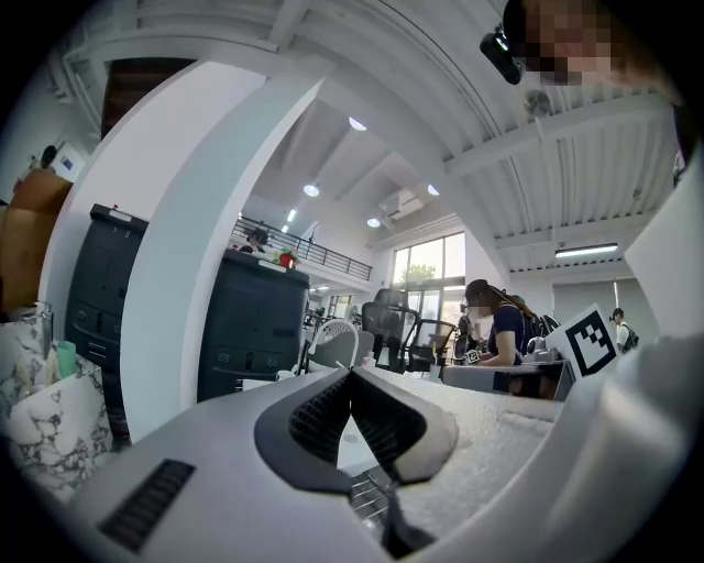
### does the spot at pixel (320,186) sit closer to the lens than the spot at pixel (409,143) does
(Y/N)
N

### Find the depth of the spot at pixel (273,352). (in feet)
2.4 feet

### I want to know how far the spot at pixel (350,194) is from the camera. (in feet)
18.8 feet

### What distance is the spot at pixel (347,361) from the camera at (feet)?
3.2 feet

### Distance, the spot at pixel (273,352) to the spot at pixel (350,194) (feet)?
20.3 feet

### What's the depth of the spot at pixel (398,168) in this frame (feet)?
14.2 feet

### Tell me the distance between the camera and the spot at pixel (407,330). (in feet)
4.7 feet

